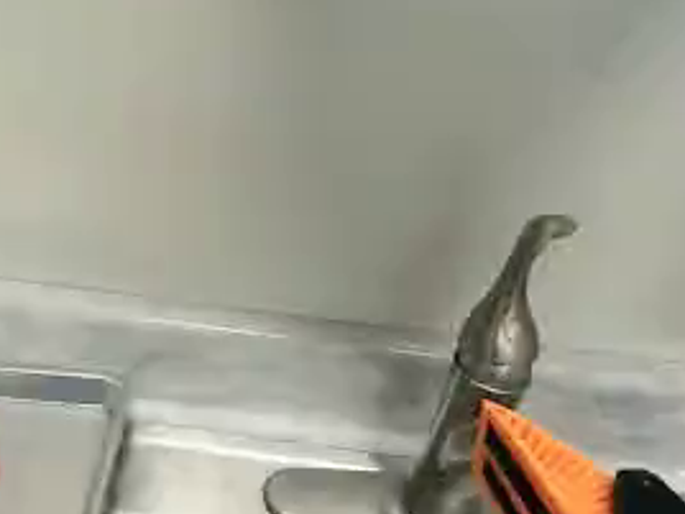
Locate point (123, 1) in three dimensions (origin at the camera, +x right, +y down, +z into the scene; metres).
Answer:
(-0.137, -0.161, 0.372)

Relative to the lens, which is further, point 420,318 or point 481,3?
point 420,318

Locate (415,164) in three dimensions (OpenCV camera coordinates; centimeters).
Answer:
(4.8, -6.4, 44.7)

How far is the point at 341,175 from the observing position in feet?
1.47

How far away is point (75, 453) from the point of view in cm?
45.8

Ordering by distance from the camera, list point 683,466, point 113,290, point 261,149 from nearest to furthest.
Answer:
point 261,149
point 113,290
point 683,466

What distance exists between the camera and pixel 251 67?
1.313 feet

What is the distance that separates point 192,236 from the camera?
0.47m

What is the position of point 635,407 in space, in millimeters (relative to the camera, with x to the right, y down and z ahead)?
(232, 123, 543)

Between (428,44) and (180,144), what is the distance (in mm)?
176

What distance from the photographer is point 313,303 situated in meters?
0.51

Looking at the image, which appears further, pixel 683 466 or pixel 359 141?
pixel 683 466

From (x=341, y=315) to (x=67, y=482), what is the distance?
0.837 ft

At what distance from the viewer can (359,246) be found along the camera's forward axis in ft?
1.58

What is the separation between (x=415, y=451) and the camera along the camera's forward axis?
544 millimetres

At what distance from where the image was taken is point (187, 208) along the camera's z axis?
0.45 meters

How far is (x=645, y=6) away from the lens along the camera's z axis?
401mm

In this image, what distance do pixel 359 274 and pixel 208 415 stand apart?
183 mm

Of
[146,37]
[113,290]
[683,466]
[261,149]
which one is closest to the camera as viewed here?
[146,37]

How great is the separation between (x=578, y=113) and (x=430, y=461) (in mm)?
253

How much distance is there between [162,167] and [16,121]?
4.30 inches

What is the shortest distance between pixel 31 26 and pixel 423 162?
279mm

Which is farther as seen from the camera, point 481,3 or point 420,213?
point 420,213
